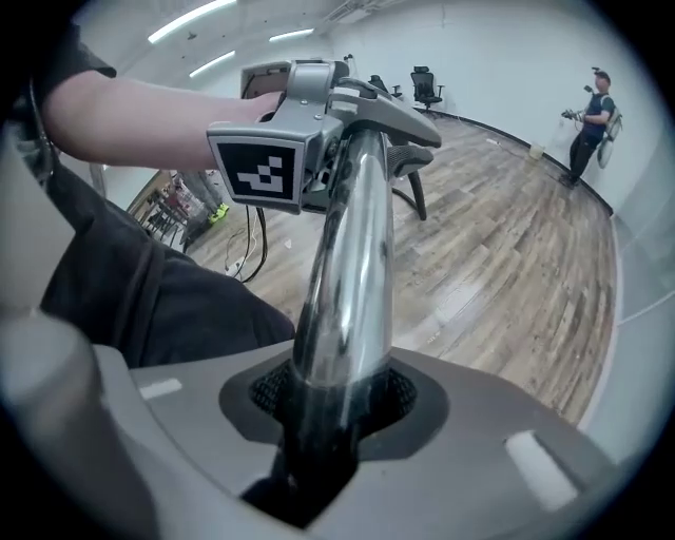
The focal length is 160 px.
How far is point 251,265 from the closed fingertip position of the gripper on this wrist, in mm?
1328

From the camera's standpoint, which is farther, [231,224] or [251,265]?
[231,224]

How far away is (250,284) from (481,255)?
5.335 ft

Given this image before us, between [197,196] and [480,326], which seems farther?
[197,196]

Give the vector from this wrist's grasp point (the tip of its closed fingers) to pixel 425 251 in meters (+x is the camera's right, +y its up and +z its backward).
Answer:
(0.570, 0.135, -0.827)

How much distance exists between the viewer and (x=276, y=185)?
0.316 ft

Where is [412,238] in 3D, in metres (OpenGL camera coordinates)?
(0.512, 0.172, -1.005)

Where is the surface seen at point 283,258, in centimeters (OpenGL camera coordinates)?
(-40.6, 4.3, -118.3)

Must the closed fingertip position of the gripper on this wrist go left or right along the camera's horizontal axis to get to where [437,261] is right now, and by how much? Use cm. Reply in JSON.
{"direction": "right", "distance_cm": 62.0}

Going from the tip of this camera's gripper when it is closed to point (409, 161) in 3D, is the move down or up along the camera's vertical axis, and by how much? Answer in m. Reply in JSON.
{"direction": "up", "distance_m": 0.153}

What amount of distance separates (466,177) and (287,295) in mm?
1919

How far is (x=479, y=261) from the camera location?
31.53 inches

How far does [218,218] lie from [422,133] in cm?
253.6

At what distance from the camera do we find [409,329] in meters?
0.733

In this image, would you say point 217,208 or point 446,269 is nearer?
point 446,269

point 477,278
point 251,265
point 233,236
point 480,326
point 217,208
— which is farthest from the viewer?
point 217,208

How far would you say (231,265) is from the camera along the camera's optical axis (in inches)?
51.43

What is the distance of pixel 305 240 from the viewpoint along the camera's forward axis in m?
1.225

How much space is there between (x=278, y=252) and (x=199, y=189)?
5.791 feet

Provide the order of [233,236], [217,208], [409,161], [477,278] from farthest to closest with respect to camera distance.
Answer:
[217,208], [233,236], [477,278], [409,161]

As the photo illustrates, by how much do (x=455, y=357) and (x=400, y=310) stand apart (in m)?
0.364

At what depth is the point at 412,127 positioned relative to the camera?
103 mm

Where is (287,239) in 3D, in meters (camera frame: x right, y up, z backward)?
(-0.406, 0.204, -1.283)

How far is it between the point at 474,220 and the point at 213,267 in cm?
232.3

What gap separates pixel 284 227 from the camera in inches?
54.44

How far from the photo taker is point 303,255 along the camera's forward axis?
1152 mm

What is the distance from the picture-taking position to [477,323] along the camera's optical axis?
643 mm
